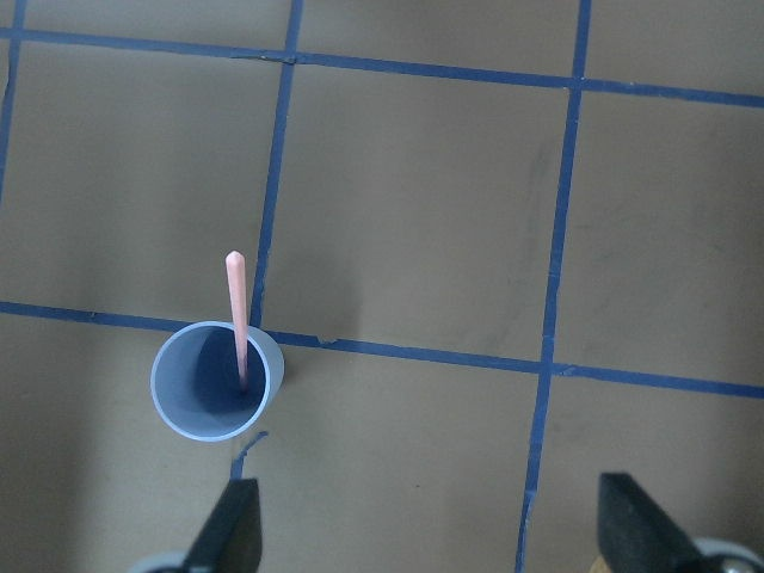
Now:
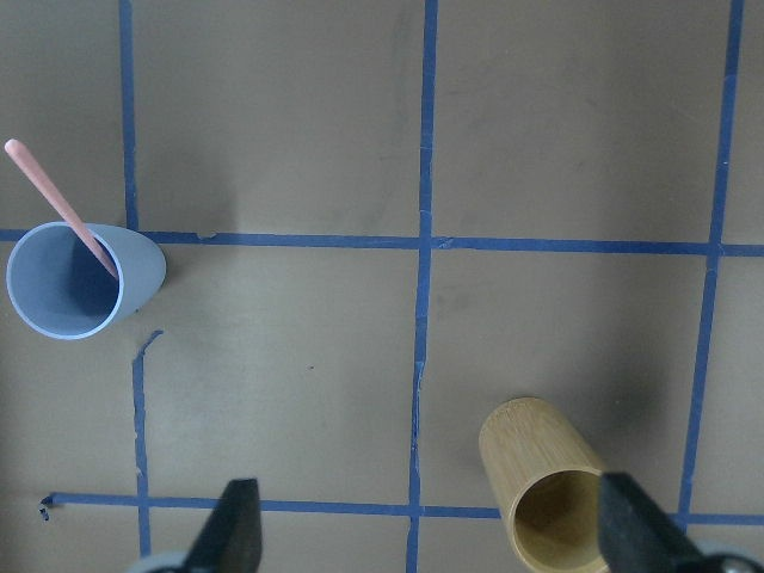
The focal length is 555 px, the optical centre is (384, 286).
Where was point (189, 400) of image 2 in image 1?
[284, 509]
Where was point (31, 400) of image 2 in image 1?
[119, 492]
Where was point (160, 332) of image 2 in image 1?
[265, 433]
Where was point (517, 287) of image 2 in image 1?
[636, 422]
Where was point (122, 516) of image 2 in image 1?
out of view
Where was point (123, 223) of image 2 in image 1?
[248, 321]
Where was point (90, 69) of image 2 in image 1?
[237, 173]
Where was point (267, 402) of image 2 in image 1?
[367, 520]
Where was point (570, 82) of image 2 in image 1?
[697, 227]
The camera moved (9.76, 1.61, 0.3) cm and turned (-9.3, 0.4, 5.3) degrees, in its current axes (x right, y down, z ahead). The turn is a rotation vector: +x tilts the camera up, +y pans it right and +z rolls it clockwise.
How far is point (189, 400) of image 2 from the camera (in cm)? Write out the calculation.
Match in image 1: (284, 509)
Lens distortion: small
With the camera's turn undone = (284, 509) rotated by (9.3, -0.4, -5.3) degrees = (301, 418)
Shift in x = 301 - 189 = 112 px
Pixels from centre = 301 - 384 = -83 px
Depth = (focal length * move right - pixels from centre * move ahead) / shift = (555 * 9.76 - (-83) * 0.3) / 112 = (5416.8 - (-24.9)) / 112 = 5441.7 / 112 = 48.6 cm
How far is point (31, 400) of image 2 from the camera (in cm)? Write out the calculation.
Match in image 1: (119, 492)
Lens distortion: small
With the camera's turn undone = (119, 492) rotated by (9.3, -0.4, -5.3) degrees = (142, 417)
Shift in x = 142 - 31 = 111 px
Pixels from centre = 142 - 384 = -242 px
Depth = (focal length * move right - pixels from centre * move ahead) / shift = (555 * 9.76 - (-242) * 0.3) / 111 = (5416.8 - (-72.6)) / 111 = 5489.4 / 111 = 49.5 cm
